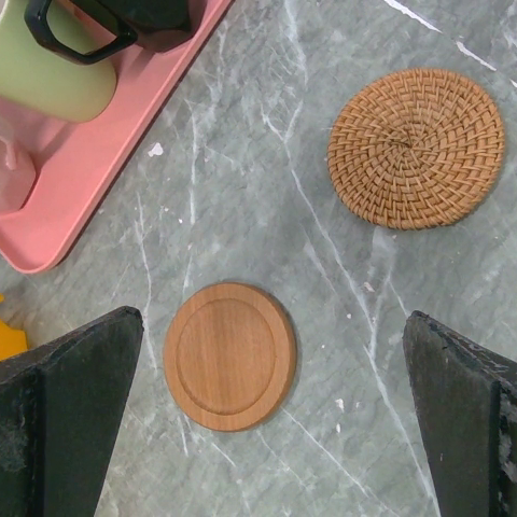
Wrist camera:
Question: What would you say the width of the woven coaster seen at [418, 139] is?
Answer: About 9.8 centimetres.

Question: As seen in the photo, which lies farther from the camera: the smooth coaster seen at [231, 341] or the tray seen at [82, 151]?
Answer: The tray.

